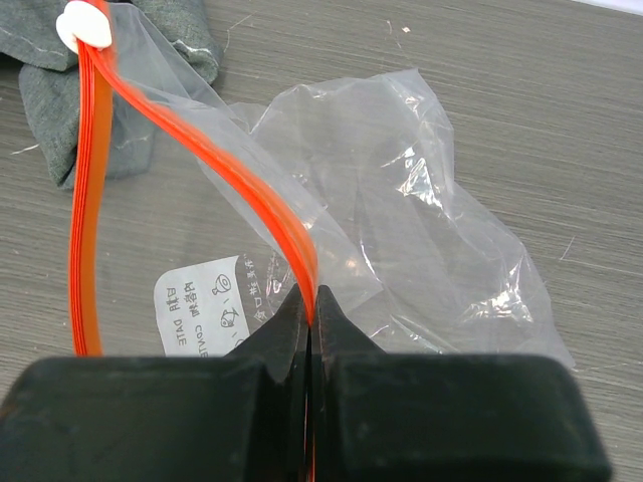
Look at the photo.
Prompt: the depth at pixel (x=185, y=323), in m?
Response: 0.264 meters

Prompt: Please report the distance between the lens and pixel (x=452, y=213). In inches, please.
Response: 12.3 inches

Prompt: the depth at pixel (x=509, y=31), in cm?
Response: 40.8 centimeters

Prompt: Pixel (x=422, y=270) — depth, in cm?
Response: 29.1 centimeters

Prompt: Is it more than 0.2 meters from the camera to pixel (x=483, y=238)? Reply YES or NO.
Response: YES

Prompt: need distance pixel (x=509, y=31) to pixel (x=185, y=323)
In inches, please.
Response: 16.8 inches

